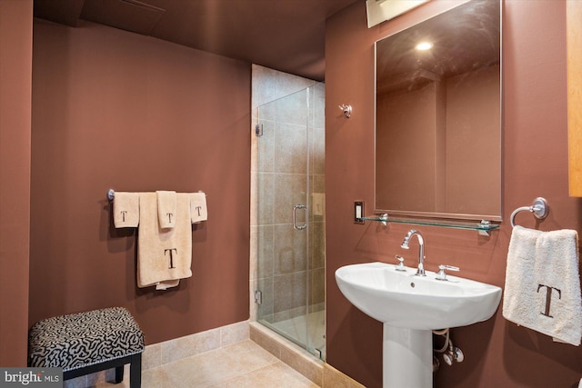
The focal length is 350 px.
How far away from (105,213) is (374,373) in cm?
191

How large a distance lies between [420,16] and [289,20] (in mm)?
834

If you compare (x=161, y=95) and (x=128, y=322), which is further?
(x=161, y=95)

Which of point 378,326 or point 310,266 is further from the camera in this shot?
point 310,266

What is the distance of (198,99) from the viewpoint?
2705 mm

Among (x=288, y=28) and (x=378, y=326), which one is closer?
(x=378, y=326)

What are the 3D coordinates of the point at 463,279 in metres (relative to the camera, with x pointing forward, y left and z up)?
(1.55, -0.75, -0.37)

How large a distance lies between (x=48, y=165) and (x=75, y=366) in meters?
1.16

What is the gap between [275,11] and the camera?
212 centimetres

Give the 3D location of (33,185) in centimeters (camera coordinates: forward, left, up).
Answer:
(209, 152, 5)

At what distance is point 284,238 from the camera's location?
2.87 meters

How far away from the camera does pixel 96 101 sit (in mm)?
2291

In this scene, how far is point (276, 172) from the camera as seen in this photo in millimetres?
2900

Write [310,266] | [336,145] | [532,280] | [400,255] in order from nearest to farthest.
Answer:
[532,280] < [400,255] < [336,145] < [310,266]

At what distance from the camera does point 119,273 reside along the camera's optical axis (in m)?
2.37

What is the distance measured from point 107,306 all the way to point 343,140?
1.86 meters

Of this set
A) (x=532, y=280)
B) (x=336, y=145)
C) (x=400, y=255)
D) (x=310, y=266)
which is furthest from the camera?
(x=310, y=266)

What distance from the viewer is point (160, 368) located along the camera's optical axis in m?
2.48

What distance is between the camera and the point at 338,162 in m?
2.18

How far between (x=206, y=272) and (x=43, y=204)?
1.17 m

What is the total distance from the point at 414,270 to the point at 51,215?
2106mm

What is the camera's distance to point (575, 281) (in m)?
1.15

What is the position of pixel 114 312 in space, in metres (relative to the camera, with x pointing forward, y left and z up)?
(2.17, 1.08, -0.73)
